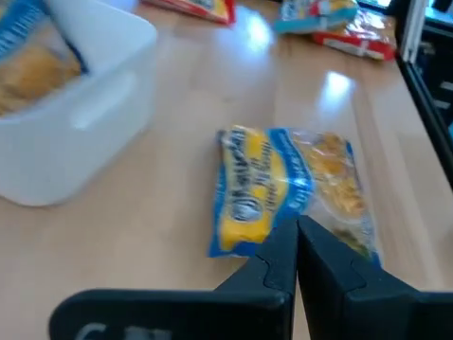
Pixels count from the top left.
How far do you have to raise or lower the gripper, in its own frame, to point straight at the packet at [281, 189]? down: 2.8 centimeters
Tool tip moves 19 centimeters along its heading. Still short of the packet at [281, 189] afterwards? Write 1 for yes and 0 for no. 0
